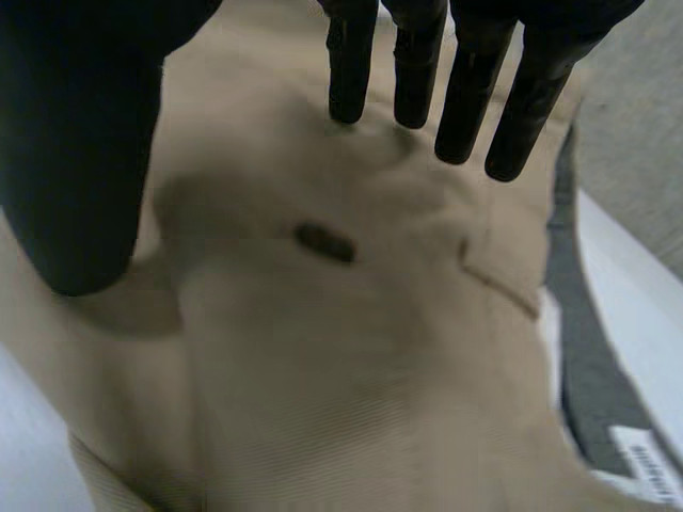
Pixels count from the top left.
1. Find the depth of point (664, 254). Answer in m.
0.54
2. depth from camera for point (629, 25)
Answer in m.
0.59
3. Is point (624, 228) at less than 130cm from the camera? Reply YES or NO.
YES.
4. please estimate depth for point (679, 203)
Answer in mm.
529
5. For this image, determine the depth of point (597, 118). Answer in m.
0.62
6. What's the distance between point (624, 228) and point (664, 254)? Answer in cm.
6
